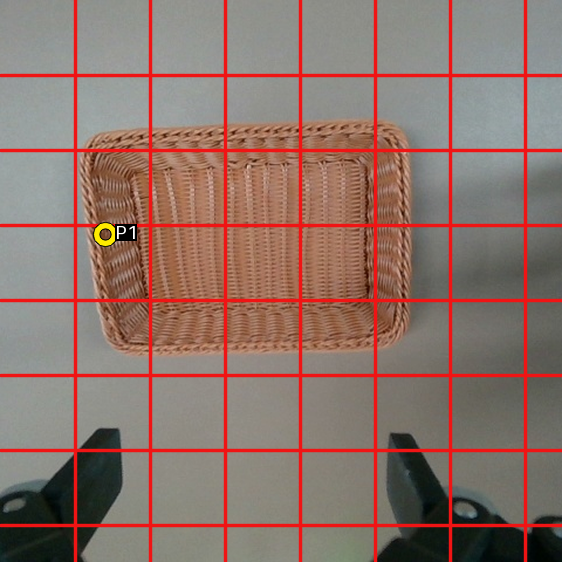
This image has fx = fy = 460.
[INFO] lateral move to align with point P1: left by 18.7 centimetres
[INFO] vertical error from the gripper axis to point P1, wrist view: up by 8.9 centimetres
